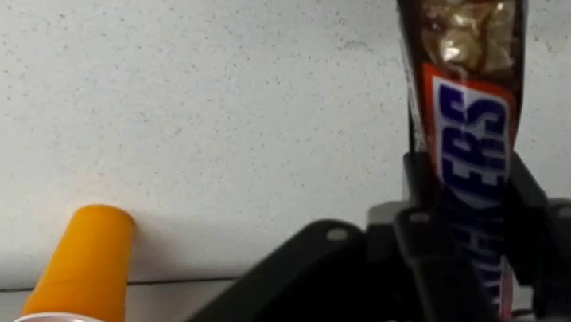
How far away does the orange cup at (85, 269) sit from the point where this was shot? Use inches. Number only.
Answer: 20.8
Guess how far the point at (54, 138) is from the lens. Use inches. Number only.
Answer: 20.1
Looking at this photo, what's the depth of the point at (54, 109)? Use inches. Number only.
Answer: 19.1
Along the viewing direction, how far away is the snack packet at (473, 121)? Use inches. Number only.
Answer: 5.4
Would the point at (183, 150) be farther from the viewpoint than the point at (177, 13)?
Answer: yes
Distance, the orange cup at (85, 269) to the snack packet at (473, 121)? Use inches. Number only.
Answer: 18.1
